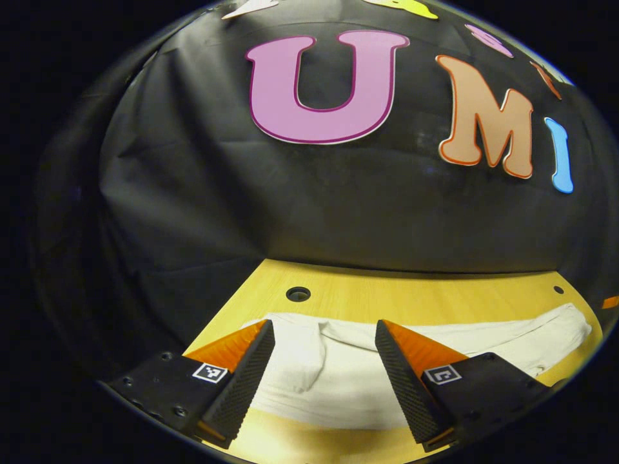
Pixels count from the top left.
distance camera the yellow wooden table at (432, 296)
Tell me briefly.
The depth is 39.3 centimetres.
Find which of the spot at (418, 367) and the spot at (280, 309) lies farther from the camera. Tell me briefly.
That would be the spot at (280, 309).
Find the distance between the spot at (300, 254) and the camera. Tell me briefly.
That's 51.3 centimetres.
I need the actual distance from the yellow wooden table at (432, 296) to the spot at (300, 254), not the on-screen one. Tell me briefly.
34.2 centimetres or so.
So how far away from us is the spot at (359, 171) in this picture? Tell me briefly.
Approximately 36.3 centimetres.
